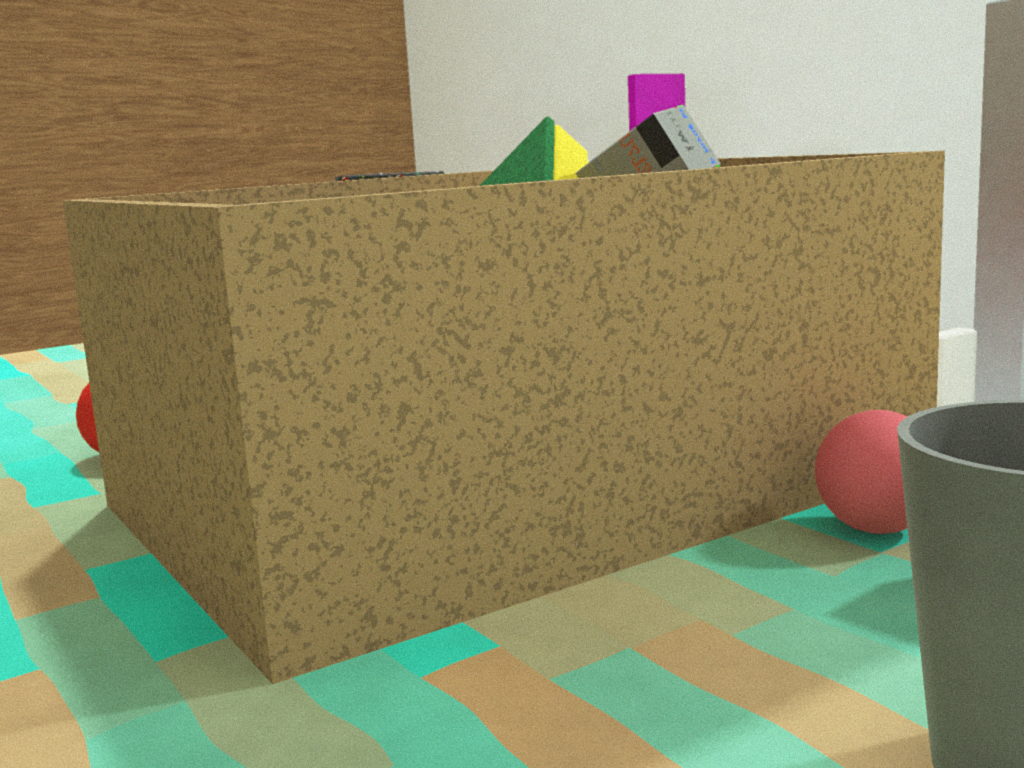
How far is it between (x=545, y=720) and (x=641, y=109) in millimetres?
2707

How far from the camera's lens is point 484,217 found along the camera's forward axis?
0.400 m

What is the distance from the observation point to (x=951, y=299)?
3.527m

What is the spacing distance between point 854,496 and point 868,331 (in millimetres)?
103

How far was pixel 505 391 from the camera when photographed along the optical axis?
41.7 centimetres

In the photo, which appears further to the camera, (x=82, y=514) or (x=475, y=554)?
(x=82, y=514)

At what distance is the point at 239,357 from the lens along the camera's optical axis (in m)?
0.356

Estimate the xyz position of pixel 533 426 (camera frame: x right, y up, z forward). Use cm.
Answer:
(0.9, -1.7, 42.7)

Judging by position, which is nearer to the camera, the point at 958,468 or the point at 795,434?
the point at 958,468

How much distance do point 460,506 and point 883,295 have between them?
0.257 meters

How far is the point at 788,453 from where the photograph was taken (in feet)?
1.683

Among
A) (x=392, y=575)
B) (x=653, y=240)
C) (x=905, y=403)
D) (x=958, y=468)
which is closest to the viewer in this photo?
(x=958, y=468)

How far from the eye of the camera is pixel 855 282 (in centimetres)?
52.1

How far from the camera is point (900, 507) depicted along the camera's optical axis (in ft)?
1.522

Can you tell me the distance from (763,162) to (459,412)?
1.046 feet

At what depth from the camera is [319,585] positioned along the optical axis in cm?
38.5

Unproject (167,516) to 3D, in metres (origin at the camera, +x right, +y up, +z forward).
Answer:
(-0.155, -0.060, 0.476)
